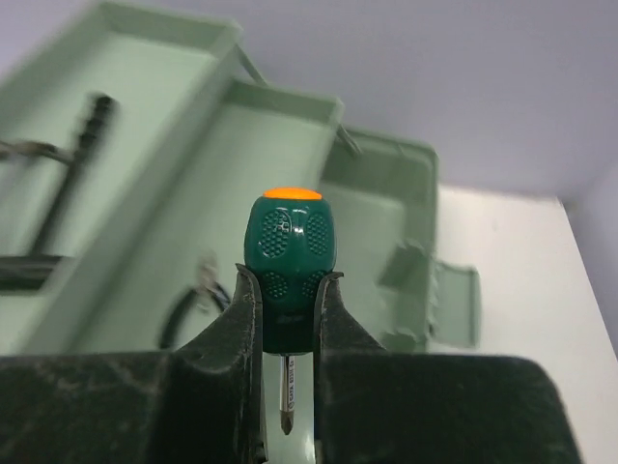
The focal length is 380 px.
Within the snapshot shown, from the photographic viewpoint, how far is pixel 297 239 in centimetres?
12.7

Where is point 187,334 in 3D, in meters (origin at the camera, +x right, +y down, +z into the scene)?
(-0.104, 0.084, 0.316)

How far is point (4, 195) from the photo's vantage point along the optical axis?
297 millimetres

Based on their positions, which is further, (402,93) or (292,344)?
(402,93)

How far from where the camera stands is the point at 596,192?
0.592 metres

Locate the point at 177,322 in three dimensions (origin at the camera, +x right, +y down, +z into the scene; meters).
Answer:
(-0.113, 0.074, 0.316)

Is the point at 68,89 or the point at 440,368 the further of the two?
the point at 68,89

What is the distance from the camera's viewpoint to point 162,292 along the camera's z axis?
335 millimetres

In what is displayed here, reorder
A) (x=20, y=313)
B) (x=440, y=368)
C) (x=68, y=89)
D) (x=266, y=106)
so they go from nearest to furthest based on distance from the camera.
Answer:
(x=440, y=368), (x=20, y=313), (x=68, y=89), (x=266, y=106)

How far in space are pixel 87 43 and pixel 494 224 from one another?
0.582 meters

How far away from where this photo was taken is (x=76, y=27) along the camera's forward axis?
0.388m

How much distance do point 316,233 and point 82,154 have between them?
280 millimetres

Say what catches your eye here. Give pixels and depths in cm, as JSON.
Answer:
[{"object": "green-handled screwdriver", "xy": [288, 251], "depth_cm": 12.6}]

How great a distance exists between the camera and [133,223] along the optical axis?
0.289 m

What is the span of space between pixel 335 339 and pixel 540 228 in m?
0.603

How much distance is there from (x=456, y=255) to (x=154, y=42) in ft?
1.548

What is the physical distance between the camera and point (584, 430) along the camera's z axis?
1.373 feet

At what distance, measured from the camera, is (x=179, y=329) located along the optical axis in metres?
0.316
